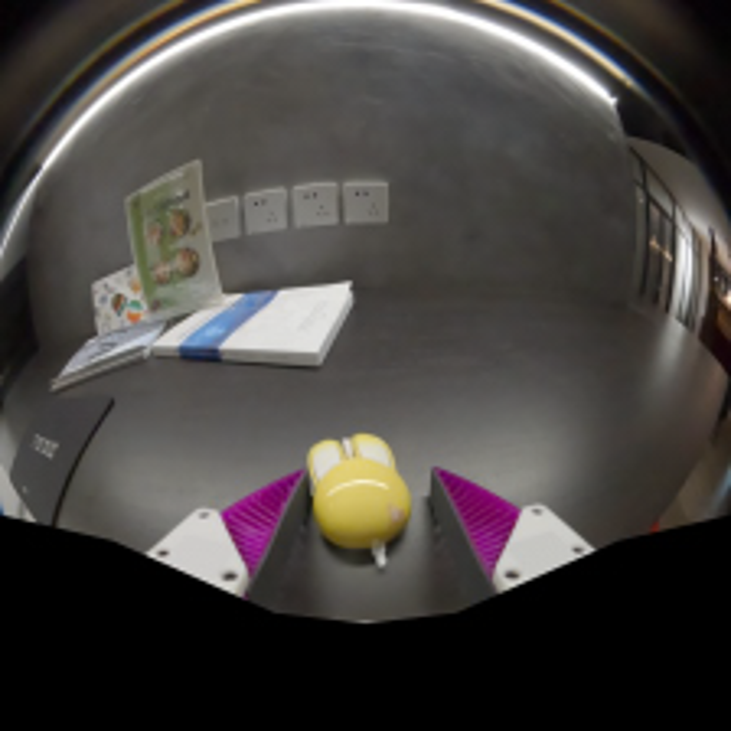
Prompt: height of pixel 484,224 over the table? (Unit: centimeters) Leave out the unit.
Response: 15.7

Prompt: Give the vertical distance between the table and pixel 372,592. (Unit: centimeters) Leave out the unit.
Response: 0.0

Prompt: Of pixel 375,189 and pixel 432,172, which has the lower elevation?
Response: pixel 375,189

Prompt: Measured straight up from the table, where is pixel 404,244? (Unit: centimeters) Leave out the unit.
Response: 10.0

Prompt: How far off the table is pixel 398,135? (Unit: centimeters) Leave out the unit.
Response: 34.5

